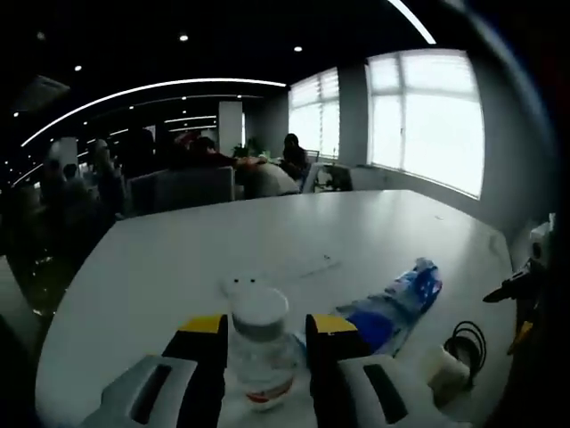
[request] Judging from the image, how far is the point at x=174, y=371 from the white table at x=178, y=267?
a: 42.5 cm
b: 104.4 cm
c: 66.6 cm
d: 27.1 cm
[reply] a
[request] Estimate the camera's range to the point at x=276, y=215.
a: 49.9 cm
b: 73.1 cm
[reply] b
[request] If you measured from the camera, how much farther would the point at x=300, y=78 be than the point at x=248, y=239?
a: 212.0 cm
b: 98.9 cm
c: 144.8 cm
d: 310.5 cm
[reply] d
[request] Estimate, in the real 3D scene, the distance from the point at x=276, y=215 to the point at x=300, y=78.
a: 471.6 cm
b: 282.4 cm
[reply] a
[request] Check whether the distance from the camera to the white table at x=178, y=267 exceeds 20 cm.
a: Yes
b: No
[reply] a
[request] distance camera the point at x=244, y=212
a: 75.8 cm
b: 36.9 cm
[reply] a
